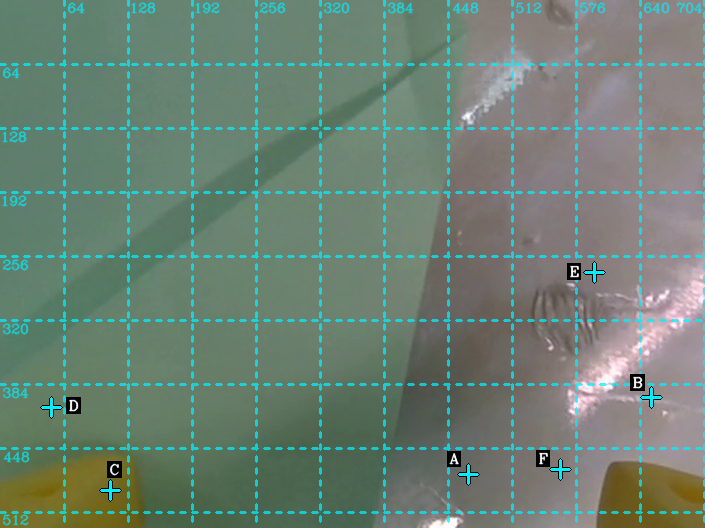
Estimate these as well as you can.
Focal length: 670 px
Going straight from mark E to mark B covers 2.7 centimetres.
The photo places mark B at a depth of 12.5 centimetres.
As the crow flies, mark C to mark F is 8.2 centimetres.
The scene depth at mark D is 9.9 centimetres.
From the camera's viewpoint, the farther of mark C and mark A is mark A.
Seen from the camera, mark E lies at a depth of 12.3 centimetres.
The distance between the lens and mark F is 12.6 centimetres.
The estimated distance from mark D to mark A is 7.4 centimetres.
